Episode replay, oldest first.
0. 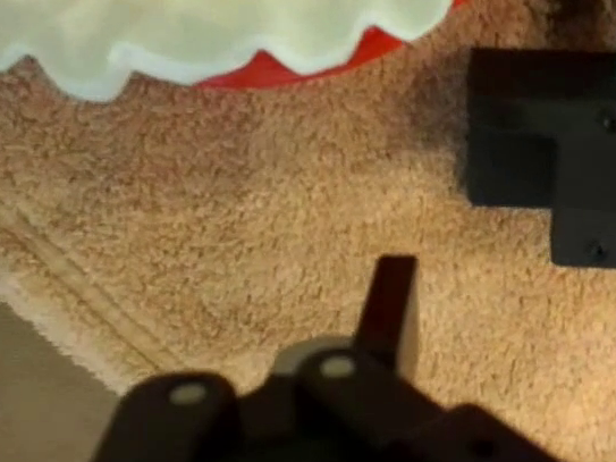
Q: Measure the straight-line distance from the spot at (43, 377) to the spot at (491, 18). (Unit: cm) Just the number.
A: 112
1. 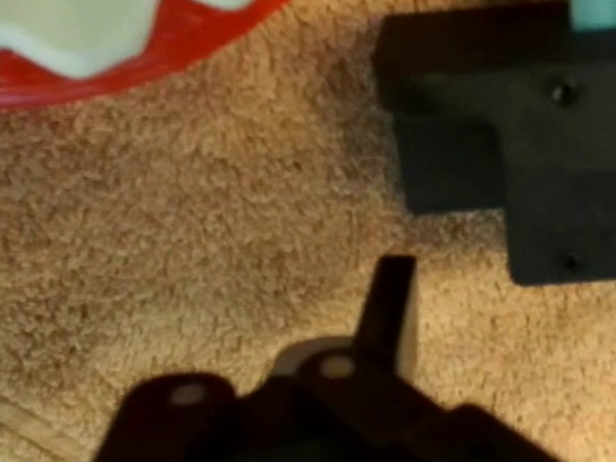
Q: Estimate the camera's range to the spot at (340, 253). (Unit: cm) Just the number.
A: 21
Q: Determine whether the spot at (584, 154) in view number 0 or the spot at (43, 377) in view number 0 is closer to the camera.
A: spot at (584, 154) in view number 0
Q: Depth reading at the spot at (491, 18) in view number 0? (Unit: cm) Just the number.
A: 23
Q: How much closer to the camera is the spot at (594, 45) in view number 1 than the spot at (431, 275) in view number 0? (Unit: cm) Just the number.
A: 12
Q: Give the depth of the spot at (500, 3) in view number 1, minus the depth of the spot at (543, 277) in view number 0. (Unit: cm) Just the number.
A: -8
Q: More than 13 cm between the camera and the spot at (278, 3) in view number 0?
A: Yes
